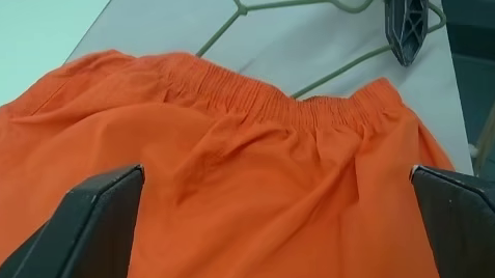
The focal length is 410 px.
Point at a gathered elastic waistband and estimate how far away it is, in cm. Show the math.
Position in the image: (226, 89)
Opposite edges: (166, 80), (391, 109)
Apparent span = sqrt((391 - 166)**2 + (109 - 80)**2) = 227 px
Real span ~ 17.6 cm
Distance = focal length * real span / apparent span = 410 * 17.6 / 227 = 31.8 cm
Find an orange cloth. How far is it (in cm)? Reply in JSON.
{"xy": [282, 267], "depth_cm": 24.5}
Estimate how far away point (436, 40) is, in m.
0.371
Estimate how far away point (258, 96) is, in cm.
32.4
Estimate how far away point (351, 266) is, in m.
0.240
